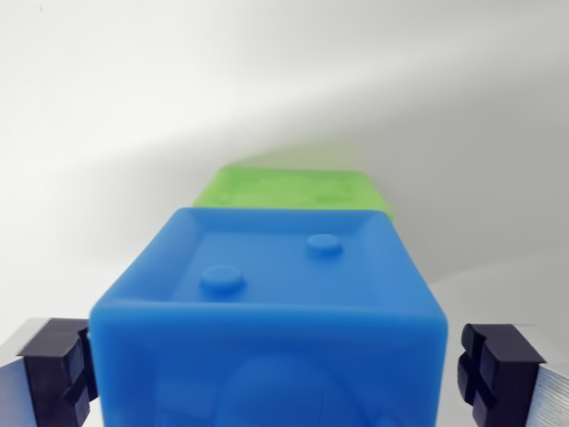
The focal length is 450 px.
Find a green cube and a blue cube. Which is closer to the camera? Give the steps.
Green cube: at (237, 187), depth ≈ 13.9 cm
Blue cube: at (253, 318), depth ≈ 6.6 cm
Compare the depths: 6.6 < 13.9
Closer to the camera: blue cube
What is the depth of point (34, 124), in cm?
16.1
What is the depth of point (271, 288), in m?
0.076
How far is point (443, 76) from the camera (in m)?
0.155
